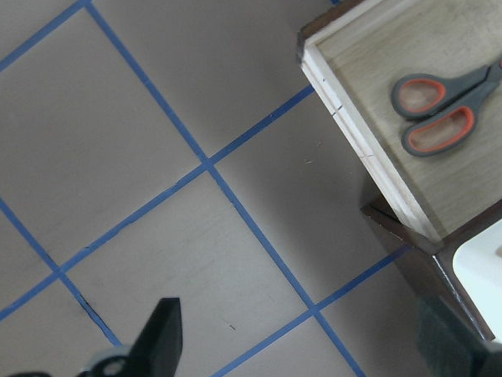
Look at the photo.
Tell me the distance between the camera and the scissors seen at (447,104). (Unit: centimeters) Digits only.
35.8
Give the sideways, vertical and forward/back distances from the fingertips to the handle seen at (445,130). (Unit: centimeters)
right by 15.5, then up by 9.5, then forward by 21.2
Which side of the fingers is the scissors seen at (447,104) on, and how far over in centimeters?
right by 15.4
In the camera on the hand, the scissors seen at (447,104) are how much up or down from the gripper center line in centimeters?
up by 11.8
